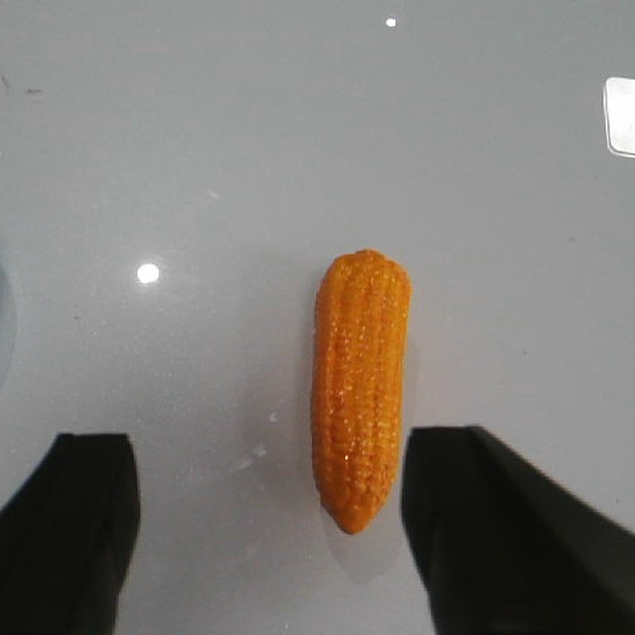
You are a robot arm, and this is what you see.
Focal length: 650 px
the corn located at x=367, y=290 z-depth (m) = 0.31
true width of the corn located at x=367, y=290 (m) = 0.04
the corn located at x=367, y=290 real-world length (m) = 0.13
